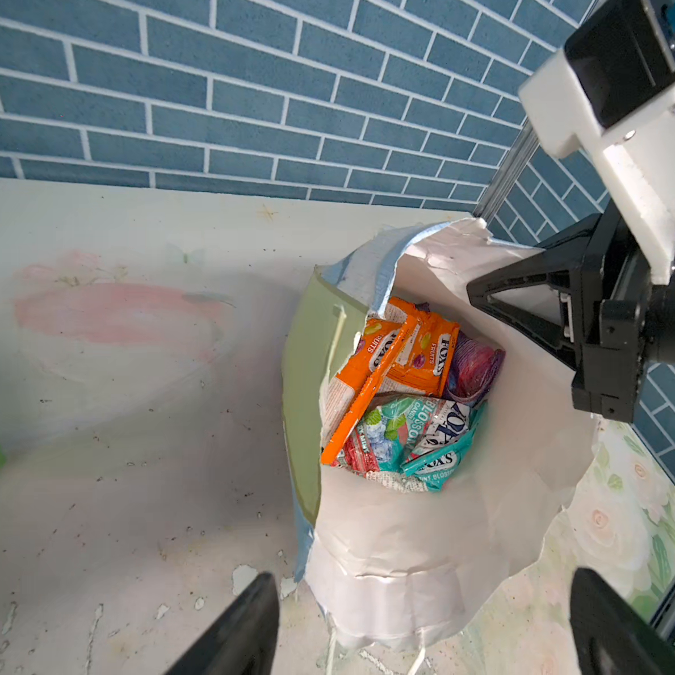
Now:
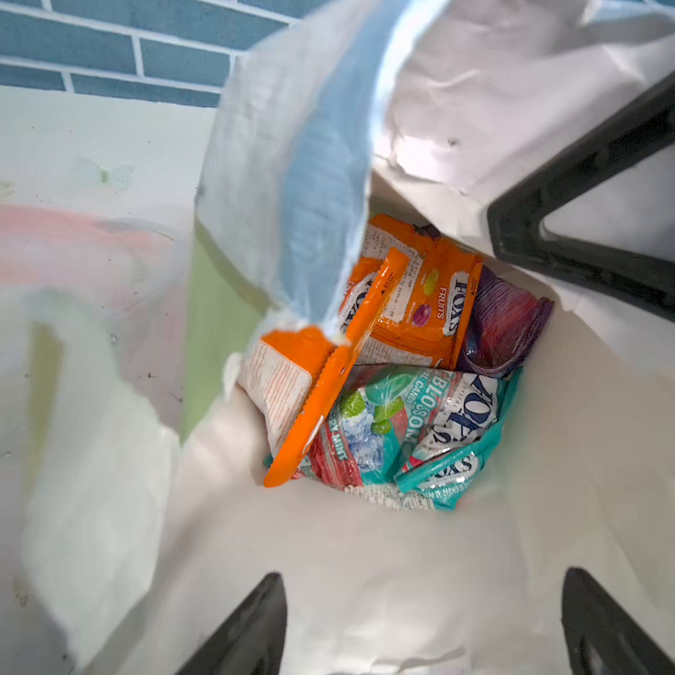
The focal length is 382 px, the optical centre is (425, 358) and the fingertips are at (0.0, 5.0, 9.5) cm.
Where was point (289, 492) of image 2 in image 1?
[329, 478]
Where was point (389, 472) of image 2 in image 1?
[396, 463]
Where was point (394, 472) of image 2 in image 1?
[400, 462]
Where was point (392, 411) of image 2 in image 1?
[398, 424]
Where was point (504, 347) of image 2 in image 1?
[474, 382]
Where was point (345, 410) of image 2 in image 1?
[368, 420]
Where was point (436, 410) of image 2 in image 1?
[428, 423]
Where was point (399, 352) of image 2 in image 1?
[403, 386]
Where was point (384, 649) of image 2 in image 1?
[397, 565]
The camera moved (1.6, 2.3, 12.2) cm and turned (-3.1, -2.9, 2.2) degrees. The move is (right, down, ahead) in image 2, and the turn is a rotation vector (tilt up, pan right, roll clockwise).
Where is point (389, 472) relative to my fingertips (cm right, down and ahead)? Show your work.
In image 1: (396, 463)
Lens distortion: small
With the camera's turn undone = (396, 463) rotated by (3.1, 2.9, -2.2) degrees = (419, 442)
Shift in x = 419 - 389 = 30 px
Pixels from centre = 419 - 425 = -6 px
Depth = (focal length * move right - pixels from centre * move ahead) / shift = (382 * 1.6 - (-6) * 12.2) / 30 = (611.2 - (-73.2)) / 30 = 684.4 / 30 = 22.8 cm
Right of the camera ≈ -2.1 cm
Down from the camera ≈ 6.3 cm
Offset = (right, down, depth) - fingertips = (-2.1, 6.3, 22.8) - (0.0, 5.0, 9.5) = (-2.1, 1.3, 13.3) cm
Between the fingers? no
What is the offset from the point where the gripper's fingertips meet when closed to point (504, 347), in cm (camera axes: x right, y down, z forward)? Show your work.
In image 1: (474, 382)
Lens distortion: small, but non-square pixels can throw off triangulation
Estimated depth ≈ 22.6 cm
Right of the camera = (x - centre x) * depth / focal length = (504 - 425) * 22.6 / 382 = 4.7 cm
Down from the camera = (y - centre y) * depth / focal length = (347 - 358) * 22.6 / 382 = -0.7 cm
Offset = (right, down, depth) - fingertips = (4.7, -0.7, 22.6) - (0.0, 5.0, 9.5) = (4.7, -5.7, 13.1) cm
Between the fingers? no
